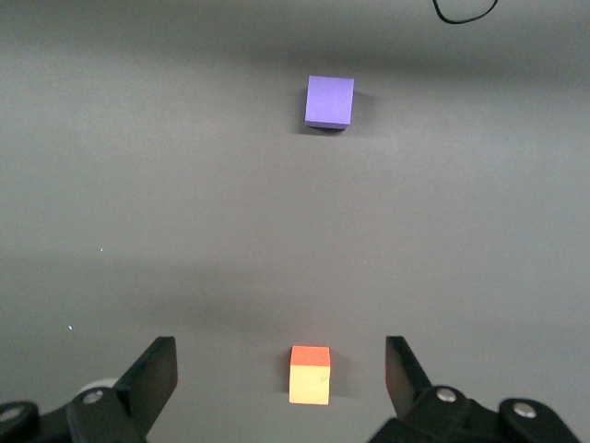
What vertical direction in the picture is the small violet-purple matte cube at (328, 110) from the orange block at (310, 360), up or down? up
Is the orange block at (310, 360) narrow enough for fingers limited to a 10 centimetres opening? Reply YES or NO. YES
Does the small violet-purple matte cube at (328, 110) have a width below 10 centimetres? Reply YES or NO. YES
